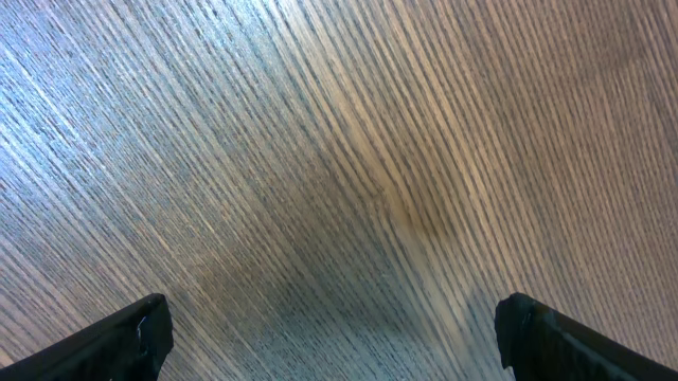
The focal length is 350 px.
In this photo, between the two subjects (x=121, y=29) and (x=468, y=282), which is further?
(x=468, y=282)

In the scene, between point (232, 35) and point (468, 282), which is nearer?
point (232, 35)

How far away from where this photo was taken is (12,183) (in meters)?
0.097

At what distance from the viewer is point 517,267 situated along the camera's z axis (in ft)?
0.393

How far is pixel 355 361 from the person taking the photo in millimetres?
121

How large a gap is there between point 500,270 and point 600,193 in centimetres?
4.3

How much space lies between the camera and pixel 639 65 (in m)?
0.108

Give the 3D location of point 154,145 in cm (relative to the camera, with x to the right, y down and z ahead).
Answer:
(-5.4, -1.3, 9.9)

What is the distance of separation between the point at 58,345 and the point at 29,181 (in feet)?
0.192

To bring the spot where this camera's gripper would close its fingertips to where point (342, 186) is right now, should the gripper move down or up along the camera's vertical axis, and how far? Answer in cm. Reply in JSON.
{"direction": "up", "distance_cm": 3.5}

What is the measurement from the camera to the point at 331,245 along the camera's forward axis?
111 millimetres

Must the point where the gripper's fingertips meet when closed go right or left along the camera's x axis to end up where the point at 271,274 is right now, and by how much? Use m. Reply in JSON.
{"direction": "left", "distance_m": 0.021}

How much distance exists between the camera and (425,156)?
108 mm

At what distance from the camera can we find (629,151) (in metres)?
0.115

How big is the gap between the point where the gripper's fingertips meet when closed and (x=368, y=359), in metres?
0.038

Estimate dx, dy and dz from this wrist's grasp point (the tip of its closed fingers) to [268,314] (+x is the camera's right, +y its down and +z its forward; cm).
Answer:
(-2.3, 0.7, 1.8)

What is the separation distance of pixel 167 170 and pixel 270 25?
0.051m

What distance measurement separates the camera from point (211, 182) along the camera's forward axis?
0.103 m

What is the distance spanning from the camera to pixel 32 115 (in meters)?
0.094

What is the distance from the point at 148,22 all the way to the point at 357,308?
10.6 centimetres

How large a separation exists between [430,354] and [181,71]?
0.405 feet

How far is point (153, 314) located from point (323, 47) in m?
0.085

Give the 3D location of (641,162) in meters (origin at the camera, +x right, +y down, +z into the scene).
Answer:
(0.103, -0.010, 0.116)

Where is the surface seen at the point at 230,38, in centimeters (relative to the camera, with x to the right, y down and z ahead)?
(-3.1, -4.3, 9.5)
